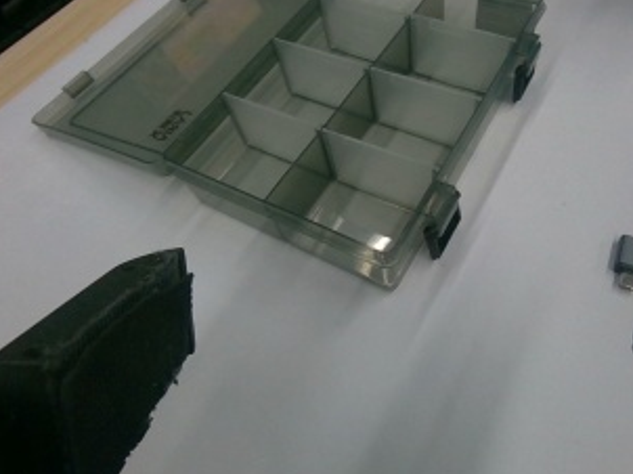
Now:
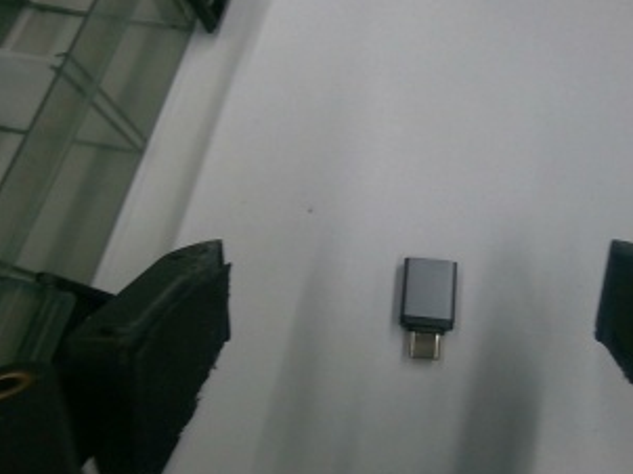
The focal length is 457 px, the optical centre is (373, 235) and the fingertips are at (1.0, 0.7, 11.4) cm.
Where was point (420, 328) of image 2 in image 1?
[628, 271]
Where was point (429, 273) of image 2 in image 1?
out of view
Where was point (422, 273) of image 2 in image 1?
[632, 244]
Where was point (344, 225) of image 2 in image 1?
[584, 214]
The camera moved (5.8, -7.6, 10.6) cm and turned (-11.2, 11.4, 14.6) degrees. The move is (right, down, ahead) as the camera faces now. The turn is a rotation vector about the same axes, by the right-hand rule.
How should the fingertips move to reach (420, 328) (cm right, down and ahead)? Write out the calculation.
Match in image 1: (628, 271)
Lens distortion: small
With the camera's turn undone = (628, 271) rotated by (11.2, -11.4, -14.6) degrees = (513, 133)
Shift in y = 133 − 328 = -195 px
Pixels from centre = 133 − 235 = -102 px
Depth = (focal length × move down − pixels from centre × move ahead) ÷ shift = (457 × (-7.6) − (-102) × 10.6) ÷ (-195) = (-3473.2 − (-1081.2)) ÷ (-195) = -2392 ÷ (-195) = 12.3 cm
Right of the camera = (x − centre x) × depth ÷ focal length = (420 − 373) × 12.3 ÷ 457 = 1.3 cm
Down from the camera = (y − centre y) × depth ÷ focal length = (328 − 235) × 12.3 ÷ 457 = 2.5 cm
Offset = (right, down, depth) − fingertips = (1.3, 2.5, 12.3) − (1.0, 0.7, 11.4) = (0.3, 1.8, 0.9) cm
Between the fingers? no
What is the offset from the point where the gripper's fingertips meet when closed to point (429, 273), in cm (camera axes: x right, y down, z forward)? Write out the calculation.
Match in image 1: out of view, so can't triangulate
Estimated depth ≈ 12.4 cm
Right of the camera = (x − centre x) × depth ÷ focal length = (429 − 373) × 12.4 ÷ 457 = 1.5 cm
Down from the camera = (y − centre y) × depth ÷ focal length = (273 − 235) × 12.4 ÷ 457 = 1.0 cm
Offset = (right, down, depth) − fingertips = (1.5, 1.0, 12.4) − (1.0, 0.7, 11.4) = (0.5, 0.3, 1.0) cm
Between the fingers? maybe
